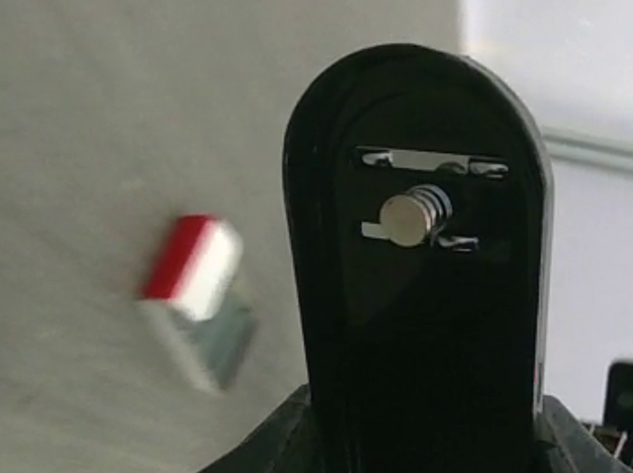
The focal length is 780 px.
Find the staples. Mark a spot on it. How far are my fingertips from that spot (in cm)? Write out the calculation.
Where the fingertips would meet: pixel (422, 411), depth ≈ 14.9 cm
Staples: pixel (198, 298), depth ≈ 26.6 cm
Ahead = object depth − fingertip depth = 26.6 − 14.9 = 11.7 cm
Right of the fingertips ≈ -7.8 cm
Down from the fingertips ≈ -2.4 cm
Total distance = √(ahead² + right² + down²) = √(11.7² + (-7.8)² + (-2.4)²) = 14.3 cm
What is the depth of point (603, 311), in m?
0.861
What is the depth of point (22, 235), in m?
0.196
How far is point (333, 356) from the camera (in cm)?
11.6
